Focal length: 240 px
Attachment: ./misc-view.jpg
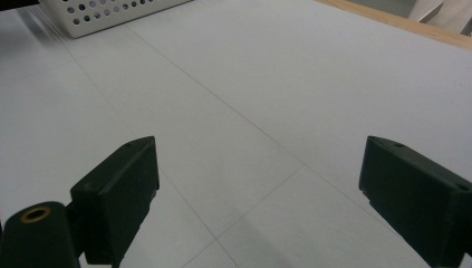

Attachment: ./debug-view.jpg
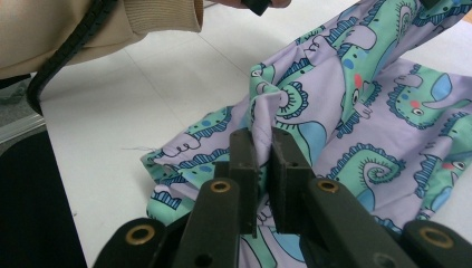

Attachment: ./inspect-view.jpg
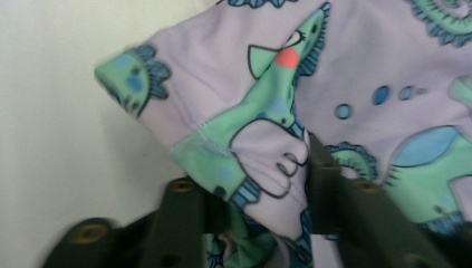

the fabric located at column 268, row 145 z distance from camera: 7.5 cm
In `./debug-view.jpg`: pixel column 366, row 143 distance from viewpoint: 20.2 cm
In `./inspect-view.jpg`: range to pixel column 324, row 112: 9.7 cm
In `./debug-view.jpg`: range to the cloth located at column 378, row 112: 22.1 cm
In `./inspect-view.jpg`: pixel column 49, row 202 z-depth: 9.9 cm
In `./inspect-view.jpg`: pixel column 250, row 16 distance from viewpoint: 8.1 cm
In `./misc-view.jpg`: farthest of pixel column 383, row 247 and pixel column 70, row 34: Pixel column 70, row 34
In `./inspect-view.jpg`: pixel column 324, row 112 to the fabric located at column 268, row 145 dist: 3.6 cm
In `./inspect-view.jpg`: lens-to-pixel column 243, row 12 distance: 8.1 cm
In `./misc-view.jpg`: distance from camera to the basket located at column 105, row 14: 36.2 cm
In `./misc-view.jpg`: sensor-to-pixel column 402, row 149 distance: 8.2 cm
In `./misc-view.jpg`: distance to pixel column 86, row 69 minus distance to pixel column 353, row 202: 12.2 cm
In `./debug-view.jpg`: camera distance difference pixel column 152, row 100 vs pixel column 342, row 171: 6.5 cm
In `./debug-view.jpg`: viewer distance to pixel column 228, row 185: 7.1 cm
